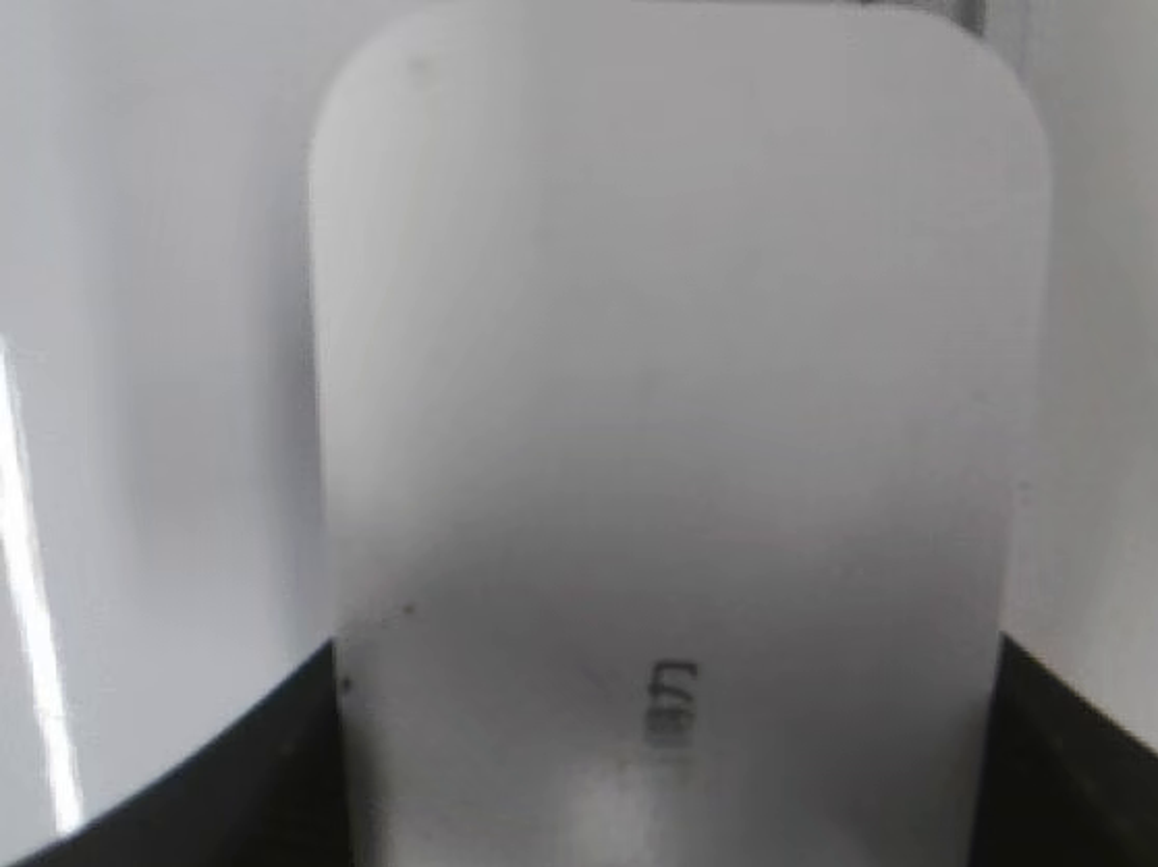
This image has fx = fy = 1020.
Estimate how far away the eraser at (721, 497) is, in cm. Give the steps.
Real size ≈ 6.0 cm
Opposite edges: (326, 497), (1009, 497)
Size in pixels = 1009 - 326 = 683 px
Distance from the camera = focal length × real size / size in pixels = 1020 × 6.0 / 683 = 9.0 cm
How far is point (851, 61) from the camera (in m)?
0.08
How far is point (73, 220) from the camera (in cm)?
12.8
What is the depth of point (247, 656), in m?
0.14
